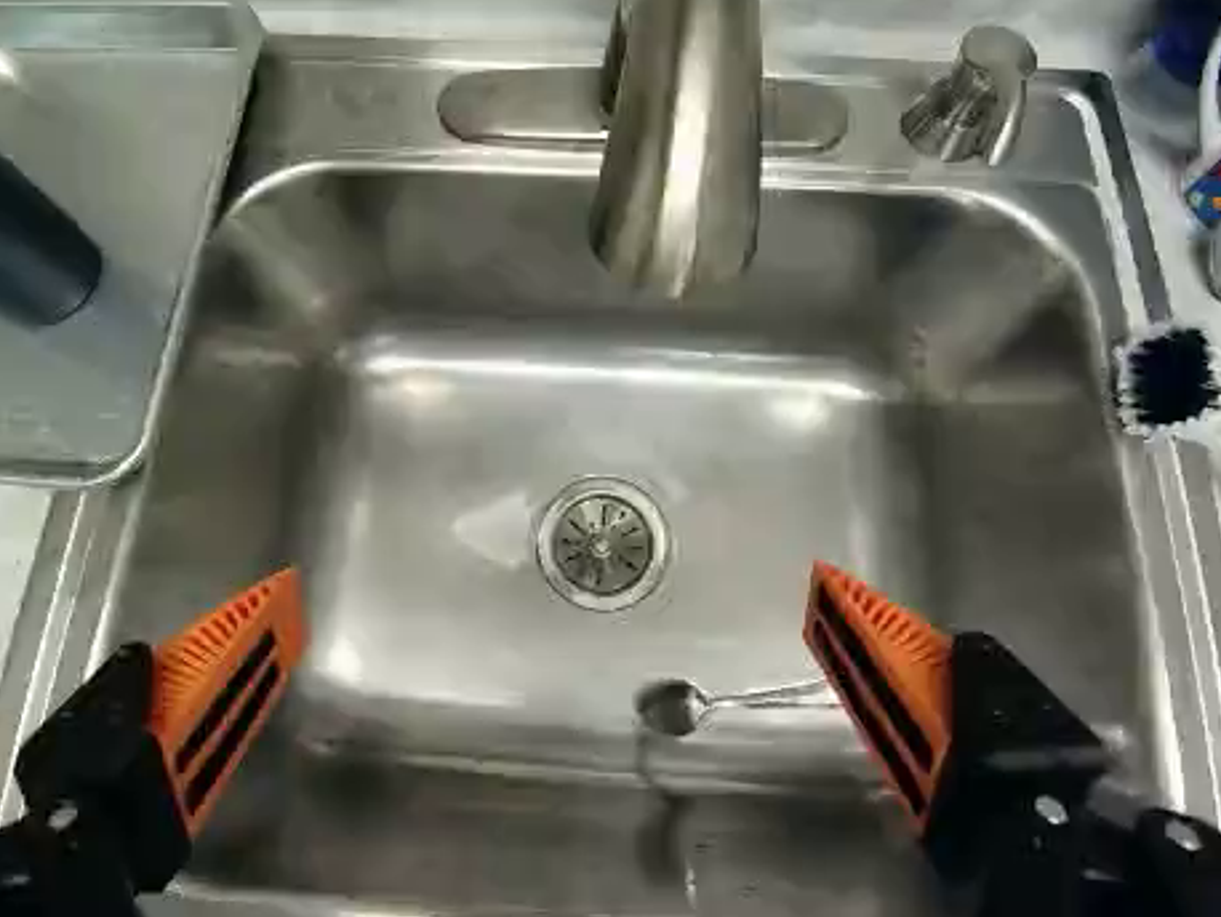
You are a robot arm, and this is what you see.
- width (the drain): 0.11m.
